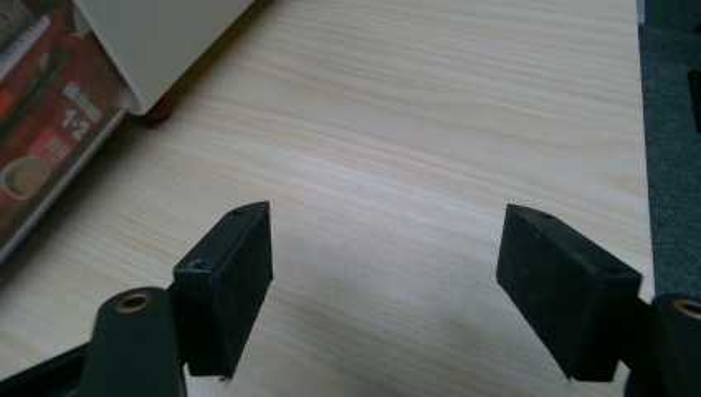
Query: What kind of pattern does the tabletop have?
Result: light wood grain
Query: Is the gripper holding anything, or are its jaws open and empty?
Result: open and empty
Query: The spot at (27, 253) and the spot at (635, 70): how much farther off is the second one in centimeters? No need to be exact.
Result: 5
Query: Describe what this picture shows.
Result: Two black gripper jaws are open above a pale wooden surface, with a white unit holding red packaging in the upper left corner.
